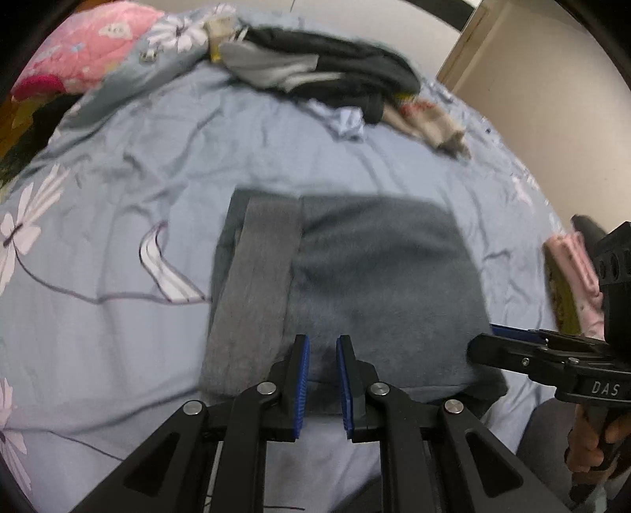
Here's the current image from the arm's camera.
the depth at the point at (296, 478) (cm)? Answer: 13.4cm or so.
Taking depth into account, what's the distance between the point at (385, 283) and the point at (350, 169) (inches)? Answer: I get 7.4in.
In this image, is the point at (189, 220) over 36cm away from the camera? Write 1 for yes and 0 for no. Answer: 0
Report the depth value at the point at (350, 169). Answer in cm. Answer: 27.8cm.
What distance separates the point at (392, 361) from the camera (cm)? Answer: The camera is 12.4cm from the point at (392, 361).
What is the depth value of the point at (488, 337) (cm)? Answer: I'd estimate 11.7cm.
